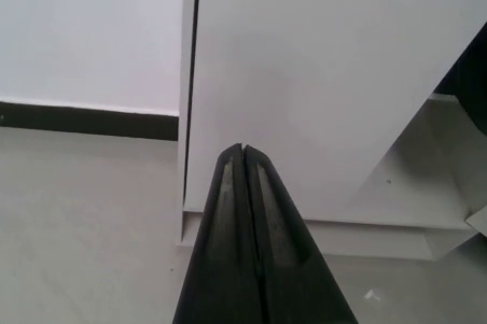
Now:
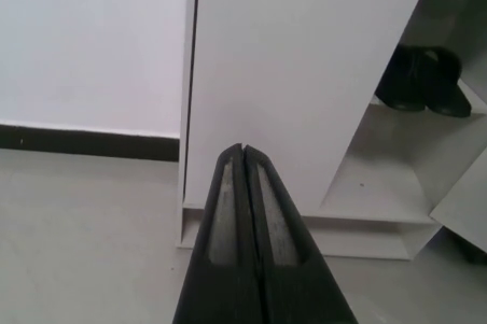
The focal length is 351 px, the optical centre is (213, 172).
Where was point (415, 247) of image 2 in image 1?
[442, 249]
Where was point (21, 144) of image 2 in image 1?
[1, 121]
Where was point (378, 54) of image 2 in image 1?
[447, 45]
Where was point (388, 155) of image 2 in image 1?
[422, 145]
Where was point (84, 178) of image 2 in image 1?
[73, 161]
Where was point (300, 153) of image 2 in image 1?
[325, 159]
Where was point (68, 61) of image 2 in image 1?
[46, 27]
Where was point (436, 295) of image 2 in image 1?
[460, 301]
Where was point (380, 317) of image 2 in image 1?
out of view
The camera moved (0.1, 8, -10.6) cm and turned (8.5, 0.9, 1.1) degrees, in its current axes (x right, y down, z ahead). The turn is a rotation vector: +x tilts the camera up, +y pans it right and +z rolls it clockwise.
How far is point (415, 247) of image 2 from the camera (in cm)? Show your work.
Match in image 1: (442, 249)
Lens distortion: small
Without the rotation = (442, 249) rotated by (-8.5, -0.9, -1.1) degrees = (446, 300)
Disparity in y = 300 − 247 = 53 px
Pixels from centre = 300 − 172 = 128 px
Depth = (focal length × move down − pixels from centre × move ahead) / disparity = (351 × 8 − 128 × (-10.6)) / 53 = (2808 − (-1356.8)) / 53 = 4164.8 / 53 = 78.6 cm
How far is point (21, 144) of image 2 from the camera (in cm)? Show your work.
Match in image 1: (1, 121)
Lens distortion: small
Without the rotation = (1, 121) rotated by (-8.5, -0.9, -1.1) degrees = (-5, 177)
Disparity in y = 177 − 144 = 33 px
Pixels from centre = 177 − 172 = 5 px
Depth = (focal length × move down − pixels from centre × move ahead) / disparity = (351 × 8 − 5 × (-10.6)) / 33 = (2808 − (-53)) / 33 = 2861 / 33 = 86.7 cm
